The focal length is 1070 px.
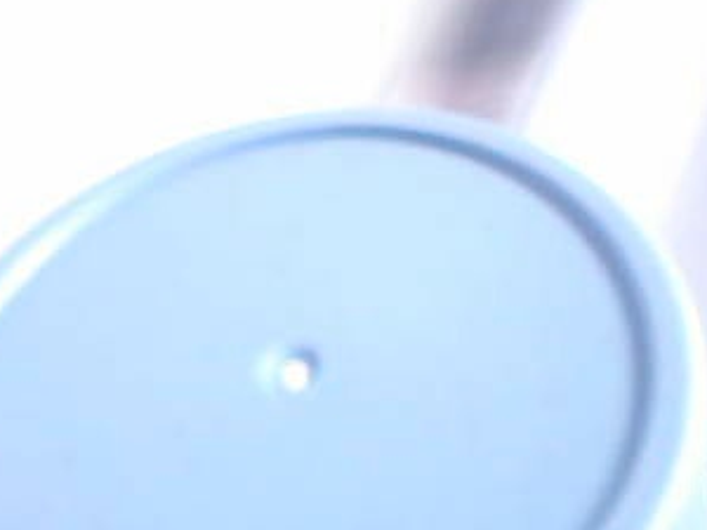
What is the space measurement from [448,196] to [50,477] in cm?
3.9

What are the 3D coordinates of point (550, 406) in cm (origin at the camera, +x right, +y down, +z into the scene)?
(1.4, 1.0, 7.8)

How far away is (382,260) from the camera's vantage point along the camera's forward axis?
0.290 ft

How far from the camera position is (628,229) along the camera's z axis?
0.282 feet

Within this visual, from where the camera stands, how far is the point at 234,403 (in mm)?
82

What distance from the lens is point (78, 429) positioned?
82 millimetres

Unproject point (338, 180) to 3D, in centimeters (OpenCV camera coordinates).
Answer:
(-0.1, -0.7, 9.4)

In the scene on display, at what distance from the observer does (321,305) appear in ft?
0.28

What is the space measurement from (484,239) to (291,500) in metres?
0.03

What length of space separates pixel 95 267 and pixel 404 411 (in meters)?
0.03

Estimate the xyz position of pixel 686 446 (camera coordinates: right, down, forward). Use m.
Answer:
(0.024, 0.013, 0.075)

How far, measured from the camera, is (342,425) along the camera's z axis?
7.9cm

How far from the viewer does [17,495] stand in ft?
0.26

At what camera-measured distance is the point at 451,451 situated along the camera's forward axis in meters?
0.08

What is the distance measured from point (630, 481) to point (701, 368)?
0.039 ft

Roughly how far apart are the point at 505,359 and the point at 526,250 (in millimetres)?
11

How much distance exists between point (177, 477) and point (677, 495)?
3.6 cm

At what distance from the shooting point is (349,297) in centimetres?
8.6
